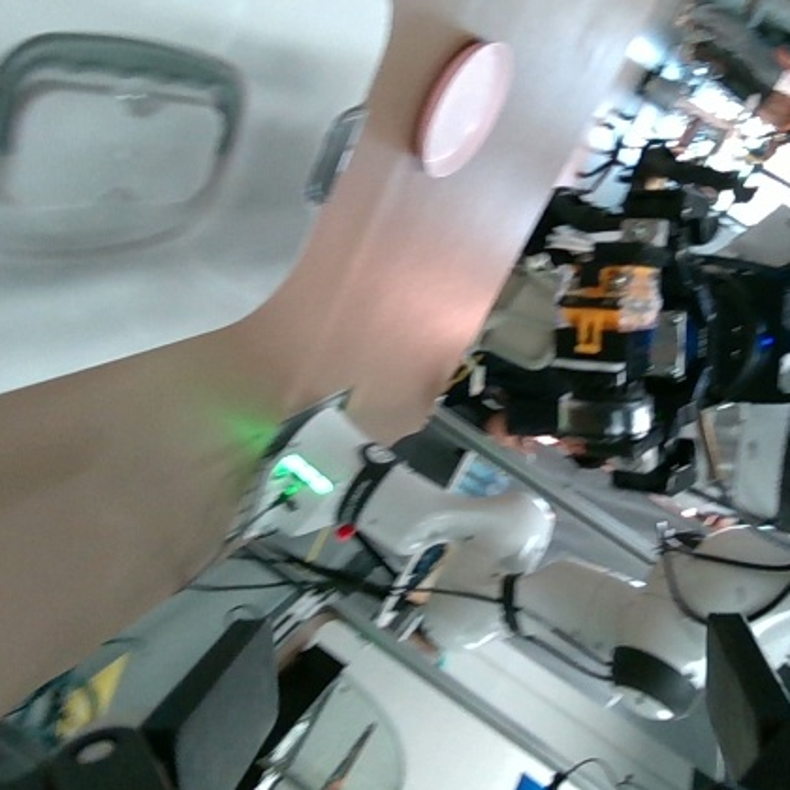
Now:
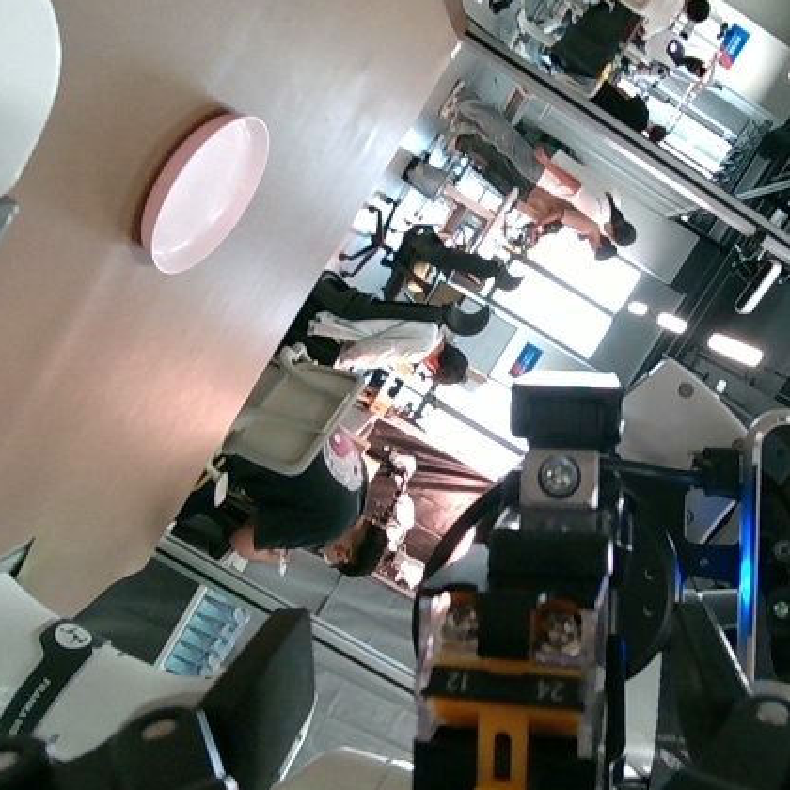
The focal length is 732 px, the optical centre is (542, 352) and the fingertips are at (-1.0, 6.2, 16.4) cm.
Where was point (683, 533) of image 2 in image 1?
[781, 320]
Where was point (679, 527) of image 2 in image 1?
[776, 315]
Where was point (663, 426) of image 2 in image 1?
[773, 247]
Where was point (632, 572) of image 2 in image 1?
[721, 326]
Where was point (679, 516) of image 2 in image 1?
[778, 307]
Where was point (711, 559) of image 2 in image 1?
out of view
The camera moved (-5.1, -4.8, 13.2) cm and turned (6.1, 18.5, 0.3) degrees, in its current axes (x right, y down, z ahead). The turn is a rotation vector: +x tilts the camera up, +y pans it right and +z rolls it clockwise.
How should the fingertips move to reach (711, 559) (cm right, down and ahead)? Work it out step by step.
Match in image 1: out of view, so can't triangulate
Depth ≈ 26.6 cm
Right of the camera = (x − centre x) × depth ÷ focal length = (711 − 542) × 26.6 ÷ 732 = 6.1 cm
Down from the camera = (y − centre y) × depth ÷ focal length = (559 − 352) × 26.6 ÷ 732 = 7.5 cm
From the fingertips = (right, down, depth) − fingertips = (6.1, 7.5, 26.6) − (-1.0, 6.2, 16.4) = (7.1, 1.3, 10.2) cm
Is that point where the fingertips would close? no
